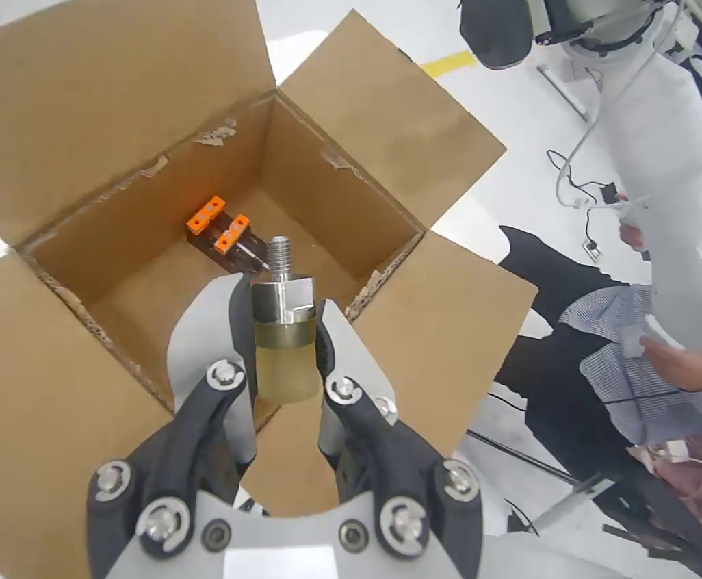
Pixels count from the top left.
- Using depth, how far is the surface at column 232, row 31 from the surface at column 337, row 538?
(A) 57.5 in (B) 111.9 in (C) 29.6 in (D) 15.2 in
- (D)
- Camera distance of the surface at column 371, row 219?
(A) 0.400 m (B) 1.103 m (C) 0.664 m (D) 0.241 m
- (A)
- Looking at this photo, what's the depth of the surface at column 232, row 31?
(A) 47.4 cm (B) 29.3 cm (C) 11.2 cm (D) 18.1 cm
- (B)
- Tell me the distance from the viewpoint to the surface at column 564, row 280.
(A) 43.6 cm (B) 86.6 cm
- (B)
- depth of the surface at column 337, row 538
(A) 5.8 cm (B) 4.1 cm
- (A)
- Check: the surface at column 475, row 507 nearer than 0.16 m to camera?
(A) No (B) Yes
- (B)
